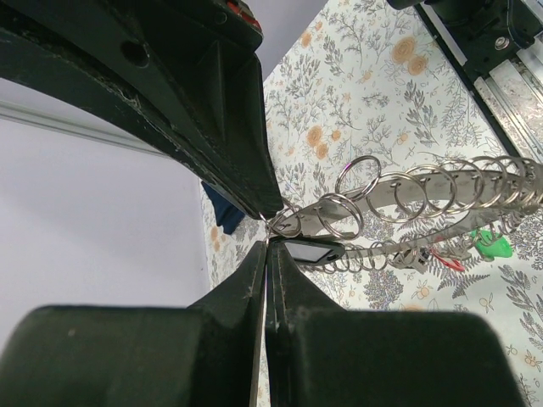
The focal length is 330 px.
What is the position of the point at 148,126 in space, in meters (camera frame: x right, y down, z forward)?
(-0.049, -0.032, 0.129)

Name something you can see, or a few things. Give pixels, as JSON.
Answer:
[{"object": "green tag", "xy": [492, 247]}, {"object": "red tag", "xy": [447, 262]}]

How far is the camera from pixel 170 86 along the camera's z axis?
0.384ft

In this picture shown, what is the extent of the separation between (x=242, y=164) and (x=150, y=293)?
742mm

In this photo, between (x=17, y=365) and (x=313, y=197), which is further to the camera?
(x=313, y=197)

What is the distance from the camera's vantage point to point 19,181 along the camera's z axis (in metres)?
0.726

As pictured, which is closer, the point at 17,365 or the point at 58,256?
the point at 17,365

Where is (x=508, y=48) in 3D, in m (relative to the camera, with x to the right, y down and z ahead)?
(0.264, -0.179, 0.366)

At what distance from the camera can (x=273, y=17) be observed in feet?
2.311

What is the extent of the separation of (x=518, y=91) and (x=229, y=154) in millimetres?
385

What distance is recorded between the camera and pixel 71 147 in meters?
0.838

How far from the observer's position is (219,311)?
0.073 m

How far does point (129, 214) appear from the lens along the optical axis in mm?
849

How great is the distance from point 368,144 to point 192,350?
1.710 ft

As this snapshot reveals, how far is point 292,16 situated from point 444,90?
1.396 feet

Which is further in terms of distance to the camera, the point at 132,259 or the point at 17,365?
the point at 132,259

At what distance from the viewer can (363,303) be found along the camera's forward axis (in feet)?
1.575

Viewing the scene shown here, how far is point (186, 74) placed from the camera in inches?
5.42
